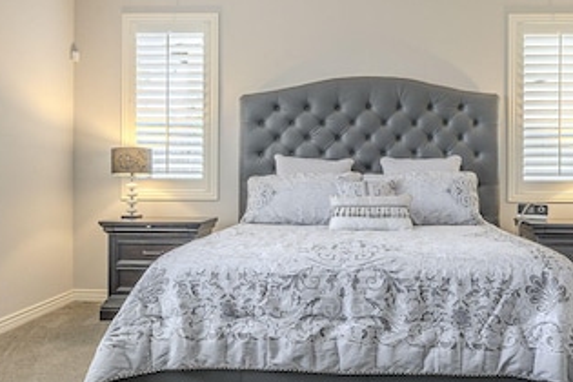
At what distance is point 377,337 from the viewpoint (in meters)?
2.34

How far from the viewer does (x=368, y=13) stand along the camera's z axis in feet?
15.5

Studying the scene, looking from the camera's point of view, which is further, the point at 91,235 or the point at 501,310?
the point at 91,235

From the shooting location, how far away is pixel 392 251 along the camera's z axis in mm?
2583

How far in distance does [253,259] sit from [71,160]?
311 centimetres

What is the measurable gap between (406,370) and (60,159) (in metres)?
3.64

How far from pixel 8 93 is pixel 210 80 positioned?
1476 mm

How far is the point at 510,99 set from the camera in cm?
459

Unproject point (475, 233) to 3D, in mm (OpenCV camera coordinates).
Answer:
(1094, 246, 3204)

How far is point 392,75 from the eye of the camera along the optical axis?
4.70 metres

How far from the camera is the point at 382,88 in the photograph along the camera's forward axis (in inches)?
181

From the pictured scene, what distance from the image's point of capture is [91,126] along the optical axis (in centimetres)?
509

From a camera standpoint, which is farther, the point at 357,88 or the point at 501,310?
the point at 357,88

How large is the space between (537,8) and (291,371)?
3.74m

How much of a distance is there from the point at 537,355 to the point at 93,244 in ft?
12.8

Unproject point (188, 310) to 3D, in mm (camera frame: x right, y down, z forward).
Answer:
(-396, 493, 2457)

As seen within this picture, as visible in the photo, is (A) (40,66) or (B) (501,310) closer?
(B) (501,310)

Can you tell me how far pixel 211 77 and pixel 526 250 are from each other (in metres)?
3.16

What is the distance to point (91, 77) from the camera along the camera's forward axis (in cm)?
507

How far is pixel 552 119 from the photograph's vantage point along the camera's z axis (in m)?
4.54

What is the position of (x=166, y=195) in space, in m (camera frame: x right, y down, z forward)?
(-0.99, 0.03, 4.98)
